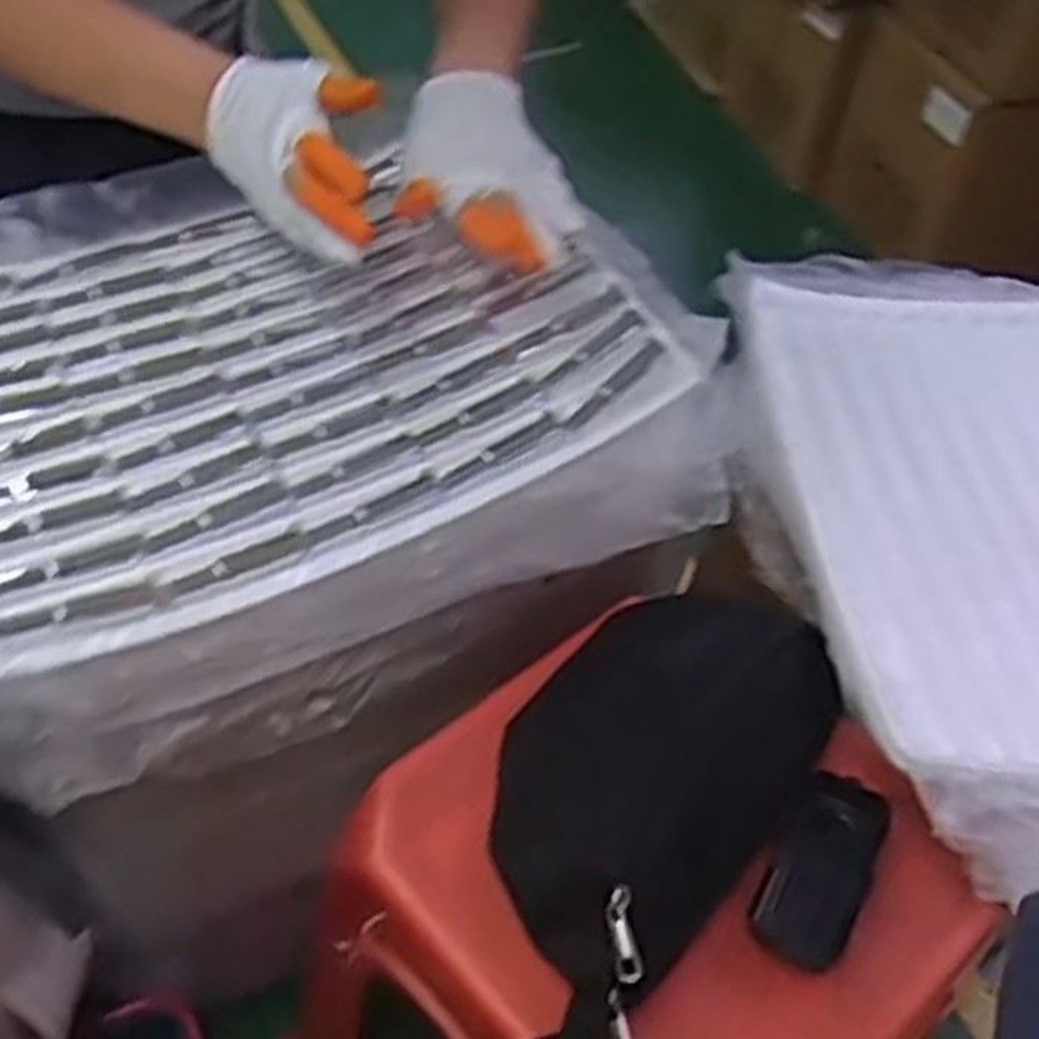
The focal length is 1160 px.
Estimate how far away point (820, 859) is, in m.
0.630
